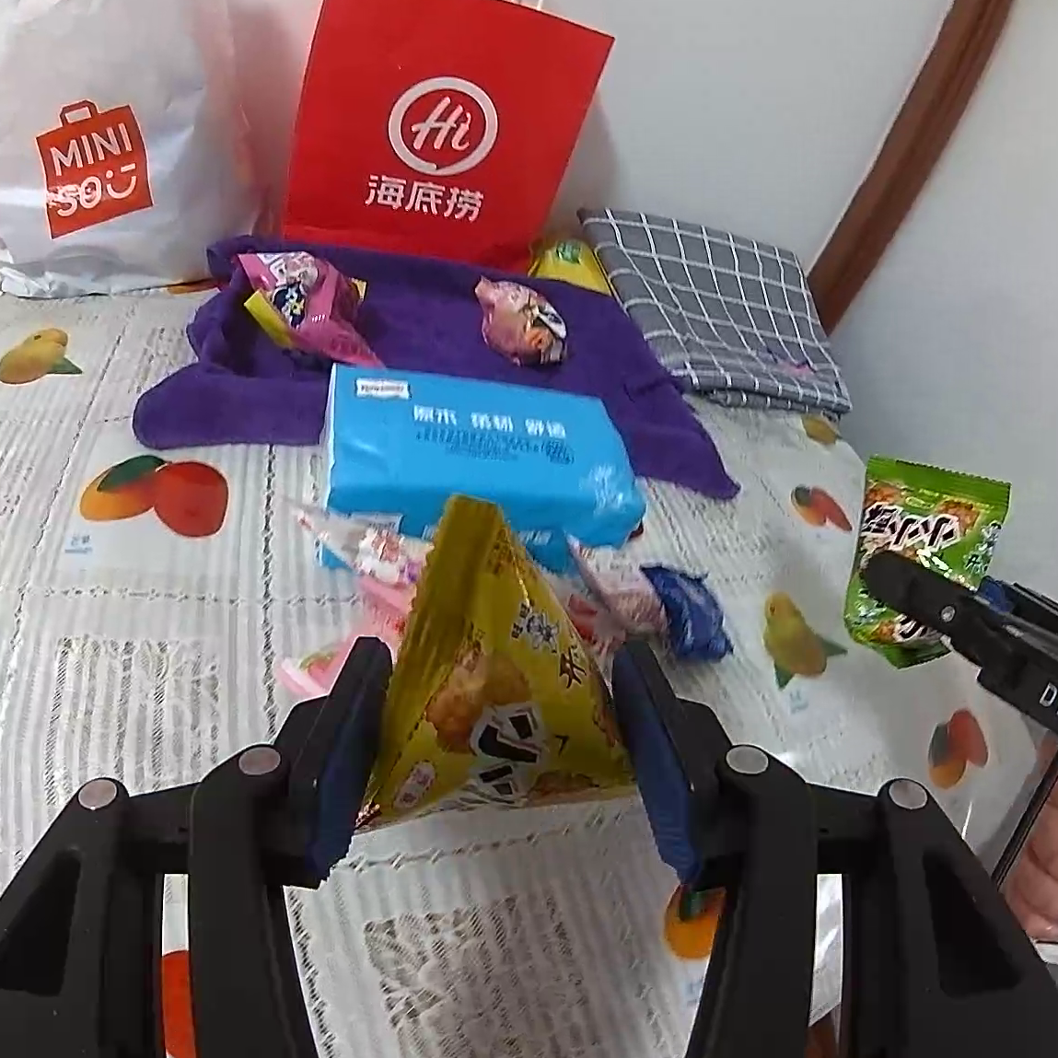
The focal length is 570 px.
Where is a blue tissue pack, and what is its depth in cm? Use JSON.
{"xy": [411, 439], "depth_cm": 24.8}
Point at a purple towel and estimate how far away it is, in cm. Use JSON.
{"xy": [247, 389], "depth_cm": 27.4}
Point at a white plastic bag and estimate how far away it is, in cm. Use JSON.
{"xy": [98, 123], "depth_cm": 24.6}
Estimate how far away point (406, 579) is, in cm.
22.6
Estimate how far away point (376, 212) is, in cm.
40.9
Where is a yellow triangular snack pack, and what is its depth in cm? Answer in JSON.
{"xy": [498, 710], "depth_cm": 8.6}
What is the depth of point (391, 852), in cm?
17.8
